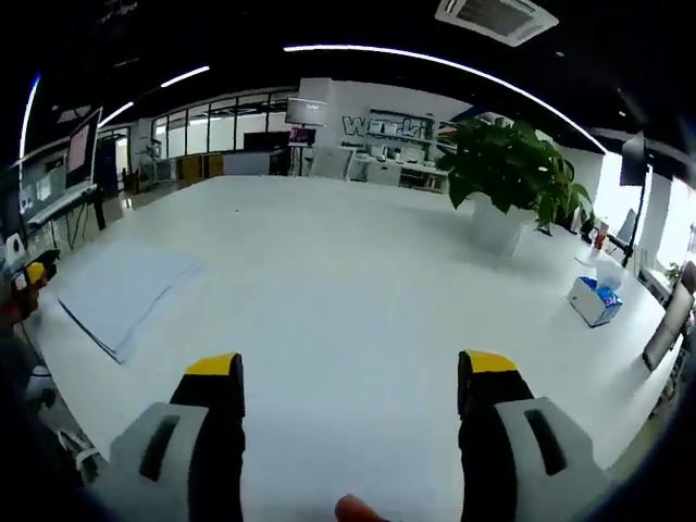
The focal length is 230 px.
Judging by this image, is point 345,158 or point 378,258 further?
point 345,158

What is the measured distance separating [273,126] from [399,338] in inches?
234.01

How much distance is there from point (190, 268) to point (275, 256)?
150 millimetres

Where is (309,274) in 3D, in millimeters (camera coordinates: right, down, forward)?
(-58, 25, 334)

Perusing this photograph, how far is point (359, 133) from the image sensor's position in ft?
15.212

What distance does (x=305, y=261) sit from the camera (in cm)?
36.6

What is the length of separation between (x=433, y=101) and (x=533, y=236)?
499.4 cm

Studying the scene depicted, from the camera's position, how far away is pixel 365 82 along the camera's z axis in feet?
13.208

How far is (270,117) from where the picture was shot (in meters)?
4.651

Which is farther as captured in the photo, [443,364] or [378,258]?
[378,258]

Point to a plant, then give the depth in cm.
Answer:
[508, 175], 37.1 cm

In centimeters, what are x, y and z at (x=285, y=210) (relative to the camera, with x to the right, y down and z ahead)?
(-17.4, -12.9, 60.4)

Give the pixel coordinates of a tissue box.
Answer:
(595, 301)

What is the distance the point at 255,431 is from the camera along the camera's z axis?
12.7 centimetres

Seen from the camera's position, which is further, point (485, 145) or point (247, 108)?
point (247, 108)

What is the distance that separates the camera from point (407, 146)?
464.0 cm

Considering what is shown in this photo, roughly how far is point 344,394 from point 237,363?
117 mm

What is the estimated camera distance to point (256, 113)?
4.515 meters

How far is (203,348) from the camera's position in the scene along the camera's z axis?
18.8 cm
